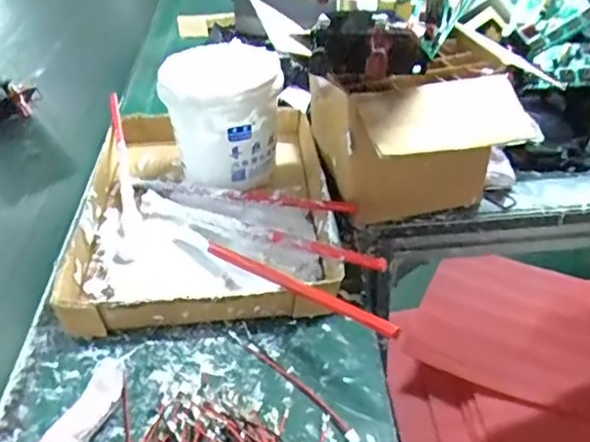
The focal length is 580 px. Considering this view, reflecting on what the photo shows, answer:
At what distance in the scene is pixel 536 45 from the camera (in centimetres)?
72.6

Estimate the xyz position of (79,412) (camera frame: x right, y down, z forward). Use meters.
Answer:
(-0.151, 0.134, 0.408)

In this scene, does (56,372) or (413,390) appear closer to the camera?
(56,372)

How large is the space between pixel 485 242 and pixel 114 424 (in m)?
0.399

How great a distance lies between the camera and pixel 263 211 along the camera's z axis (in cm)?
61.1

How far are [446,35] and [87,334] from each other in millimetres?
487

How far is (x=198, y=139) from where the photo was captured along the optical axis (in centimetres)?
60.6

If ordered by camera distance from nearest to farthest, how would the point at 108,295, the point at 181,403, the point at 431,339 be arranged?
the point at 181,403 → the point at 108,295 → the point at 431,339

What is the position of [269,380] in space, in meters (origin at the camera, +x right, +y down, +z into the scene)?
(-0.020, 0.122, 0.444)

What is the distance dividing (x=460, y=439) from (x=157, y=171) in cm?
62.3

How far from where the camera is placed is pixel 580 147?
2.063 ft

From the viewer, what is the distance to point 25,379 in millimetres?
456

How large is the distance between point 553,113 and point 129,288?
0.519 metres

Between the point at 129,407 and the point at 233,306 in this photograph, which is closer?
the point at 129,407

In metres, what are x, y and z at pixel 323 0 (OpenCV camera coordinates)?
(0.041, -0.315, 0.835)

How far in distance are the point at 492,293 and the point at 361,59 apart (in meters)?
0.695

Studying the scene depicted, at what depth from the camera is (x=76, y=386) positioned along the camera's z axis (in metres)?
0.445

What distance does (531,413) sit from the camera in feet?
2.897

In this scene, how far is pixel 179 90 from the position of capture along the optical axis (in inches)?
22.70

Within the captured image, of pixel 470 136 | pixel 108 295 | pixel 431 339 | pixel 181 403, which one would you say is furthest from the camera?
pixel 431 339

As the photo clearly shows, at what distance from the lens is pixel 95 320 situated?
0.471 m

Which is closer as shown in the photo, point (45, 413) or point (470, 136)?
point (45, 413)

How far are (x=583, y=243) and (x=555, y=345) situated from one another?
46.1cm
